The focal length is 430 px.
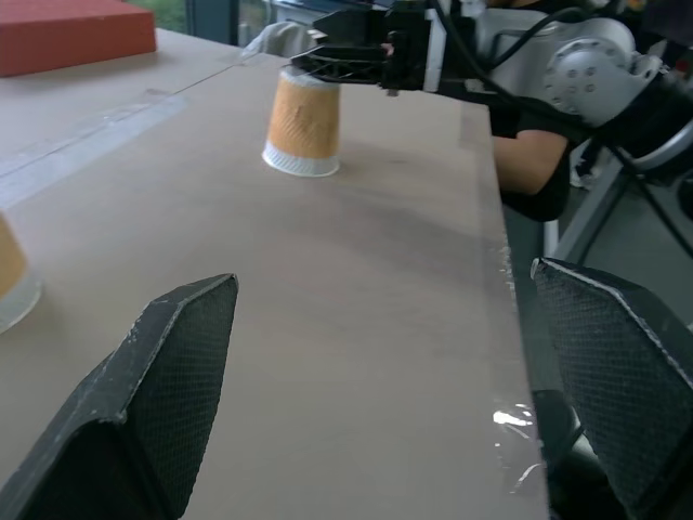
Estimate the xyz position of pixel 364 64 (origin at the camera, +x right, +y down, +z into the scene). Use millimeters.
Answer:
(13, -147, 318)

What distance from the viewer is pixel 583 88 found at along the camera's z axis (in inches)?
11.31

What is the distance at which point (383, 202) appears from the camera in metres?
0.370

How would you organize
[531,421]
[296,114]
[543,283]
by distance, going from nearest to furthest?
1. [543,283]
2. [531,421]
3. [296,114]

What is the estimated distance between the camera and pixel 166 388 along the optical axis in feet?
0.213

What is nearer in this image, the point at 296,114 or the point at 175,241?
the point at 175,241

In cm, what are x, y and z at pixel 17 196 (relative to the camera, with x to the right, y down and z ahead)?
(-22.3, -4.4, 28.5)

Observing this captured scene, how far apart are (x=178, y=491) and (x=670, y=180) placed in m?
0.352

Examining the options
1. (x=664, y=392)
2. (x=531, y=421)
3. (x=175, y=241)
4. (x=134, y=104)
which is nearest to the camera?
(x=664, y=392)

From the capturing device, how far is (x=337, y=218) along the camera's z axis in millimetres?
335

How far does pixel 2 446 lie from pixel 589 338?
199 mm

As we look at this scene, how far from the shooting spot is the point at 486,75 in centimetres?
30.1

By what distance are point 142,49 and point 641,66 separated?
0.602 meters

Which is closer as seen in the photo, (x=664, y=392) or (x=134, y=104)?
(x=664, y=392)

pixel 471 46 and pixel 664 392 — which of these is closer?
pixel 664 392

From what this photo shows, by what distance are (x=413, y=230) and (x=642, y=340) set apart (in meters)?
0.278

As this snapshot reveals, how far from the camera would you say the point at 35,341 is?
0.651ft

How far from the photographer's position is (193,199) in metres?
0.320

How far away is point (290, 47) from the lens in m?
1.043

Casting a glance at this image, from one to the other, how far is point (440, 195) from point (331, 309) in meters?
0.198

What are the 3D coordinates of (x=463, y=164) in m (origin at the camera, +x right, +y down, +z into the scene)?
(0.129, -0.107, 0.473)

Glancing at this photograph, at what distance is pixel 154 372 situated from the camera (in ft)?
0.205

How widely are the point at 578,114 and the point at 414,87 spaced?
0.389ft
